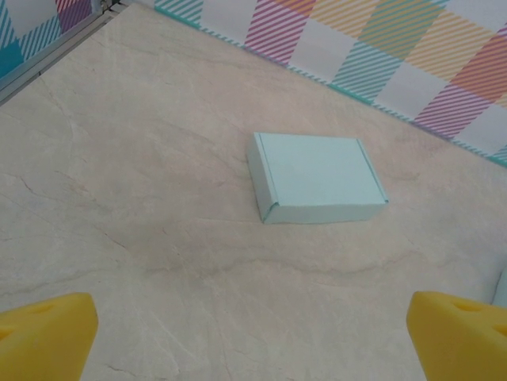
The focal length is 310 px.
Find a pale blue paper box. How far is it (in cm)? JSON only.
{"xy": [310, 178], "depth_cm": 35.7}
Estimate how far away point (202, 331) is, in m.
0.27
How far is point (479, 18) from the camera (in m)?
0.45
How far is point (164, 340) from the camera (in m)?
0.26
